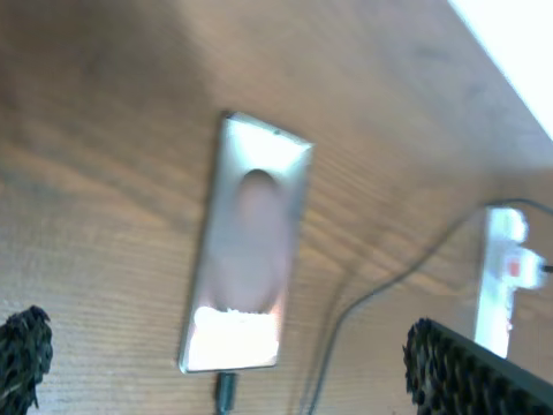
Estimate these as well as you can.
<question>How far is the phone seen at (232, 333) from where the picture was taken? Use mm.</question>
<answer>242 mm</answer>
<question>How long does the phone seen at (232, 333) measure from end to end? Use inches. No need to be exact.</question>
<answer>7 in</answer>
